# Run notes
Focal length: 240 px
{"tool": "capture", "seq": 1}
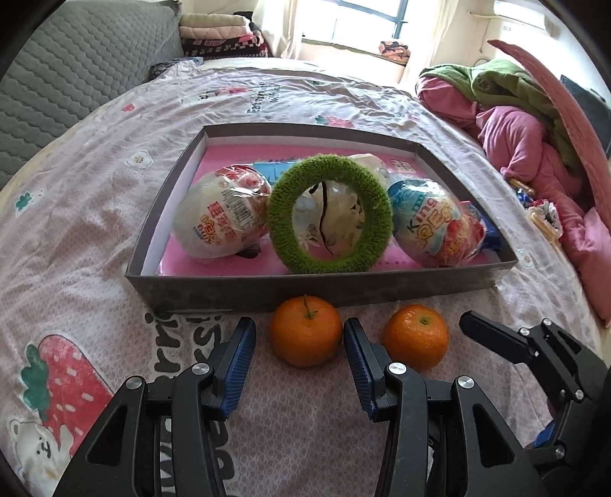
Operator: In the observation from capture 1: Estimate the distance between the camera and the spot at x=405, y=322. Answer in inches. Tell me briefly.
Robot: The spot at x=405, y=322 sits 4.5 inches from the camera.
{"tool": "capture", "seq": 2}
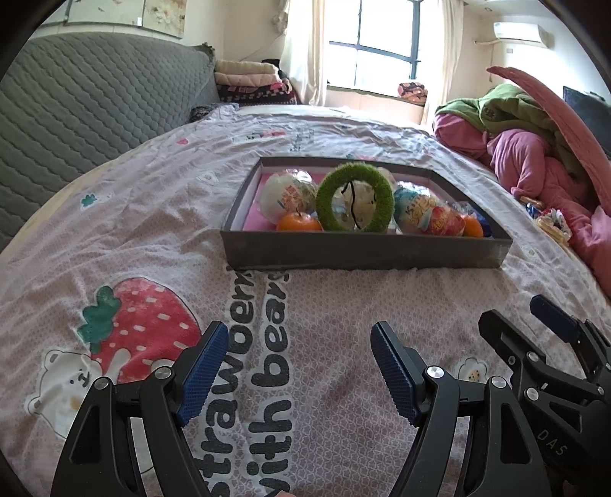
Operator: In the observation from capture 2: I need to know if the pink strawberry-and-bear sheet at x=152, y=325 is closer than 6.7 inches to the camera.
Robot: yep
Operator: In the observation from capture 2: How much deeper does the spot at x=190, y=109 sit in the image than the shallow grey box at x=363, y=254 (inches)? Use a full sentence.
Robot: The depth offset of the spot at x=190, y=109 relative to the shallow grey box at x=363, y=254 is 32.5 inches.
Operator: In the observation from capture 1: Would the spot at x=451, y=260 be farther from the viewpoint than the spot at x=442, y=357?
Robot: yep
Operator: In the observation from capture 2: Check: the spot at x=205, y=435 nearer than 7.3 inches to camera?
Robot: yep
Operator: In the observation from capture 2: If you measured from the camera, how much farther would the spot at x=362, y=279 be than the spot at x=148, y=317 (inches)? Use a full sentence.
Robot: Measured from the camera, the spot at x=362, y=279 sits behind the spot at x=148, y=317 by 2.0 inches.
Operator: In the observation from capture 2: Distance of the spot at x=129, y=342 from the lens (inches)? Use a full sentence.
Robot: The distance from the camera to the spot at x=129, y=342 is 4.8 inches.
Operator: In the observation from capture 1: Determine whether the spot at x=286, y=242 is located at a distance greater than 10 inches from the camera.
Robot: nope
